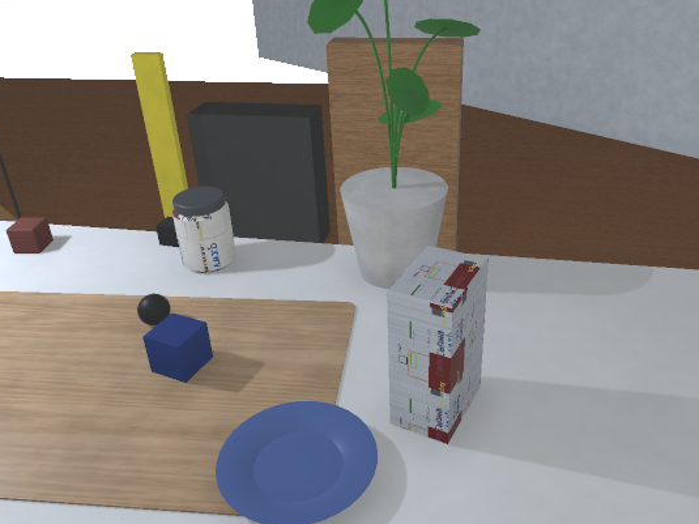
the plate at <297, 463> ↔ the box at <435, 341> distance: 175 mm
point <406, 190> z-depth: 834 mm
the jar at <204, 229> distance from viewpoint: 887 mm
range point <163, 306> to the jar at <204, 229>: 135 mm
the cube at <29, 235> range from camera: 986 mm
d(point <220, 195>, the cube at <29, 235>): 320 mm
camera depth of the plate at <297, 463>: 608 mm
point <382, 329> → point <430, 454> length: 203 mm
